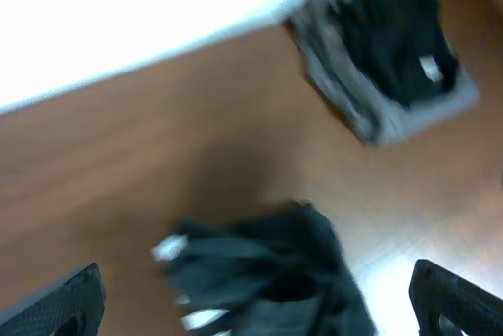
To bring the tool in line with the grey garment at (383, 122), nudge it right.
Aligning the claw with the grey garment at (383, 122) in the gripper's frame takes 7.2 inches right and 3.1 inches down.
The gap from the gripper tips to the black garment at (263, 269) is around 8.7 inches.
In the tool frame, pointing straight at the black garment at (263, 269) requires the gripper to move down.
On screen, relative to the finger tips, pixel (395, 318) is lower.
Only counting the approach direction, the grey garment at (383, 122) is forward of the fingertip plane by 15.1 inches.
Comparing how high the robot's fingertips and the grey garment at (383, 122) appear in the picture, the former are lower.
